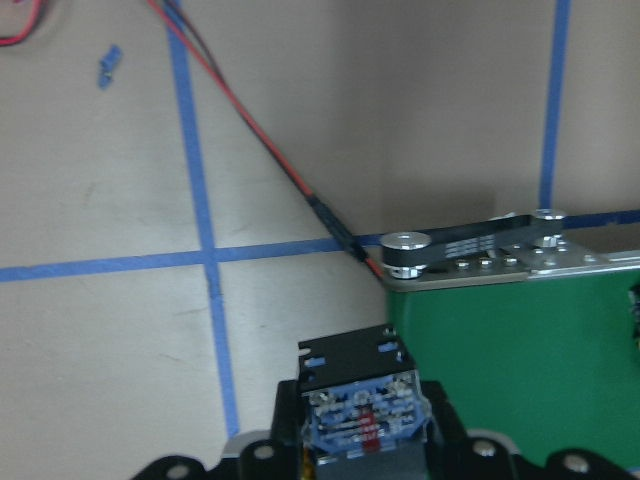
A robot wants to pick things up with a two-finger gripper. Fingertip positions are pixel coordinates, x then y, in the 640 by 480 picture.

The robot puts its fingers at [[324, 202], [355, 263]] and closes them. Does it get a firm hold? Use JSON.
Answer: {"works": false, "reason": "slips"}

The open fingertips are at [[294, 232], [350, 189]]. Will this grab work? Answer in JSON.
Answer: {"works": true}

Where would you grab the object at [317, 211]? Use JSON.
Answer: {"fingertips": [[319, 247], [357, 215]]}

